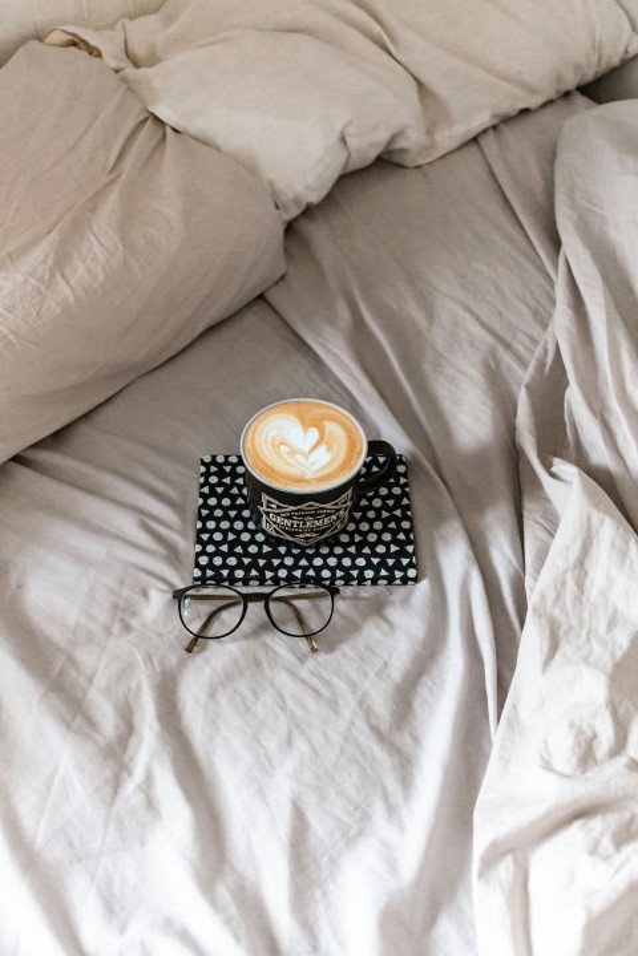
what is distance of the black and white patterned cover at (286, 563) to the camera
Maybe 1.20 metres.
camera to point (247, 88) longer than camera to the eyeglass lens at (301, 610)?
Yes.
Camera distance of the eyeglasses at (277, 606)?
Close to 1.18 metres.
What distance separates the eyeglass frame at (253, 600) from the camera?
Its depth is about 1.17 metres.
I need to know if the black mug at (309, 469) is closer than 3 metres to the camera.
Yes.
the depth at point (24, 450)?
Its depth is about 1.28 metres.
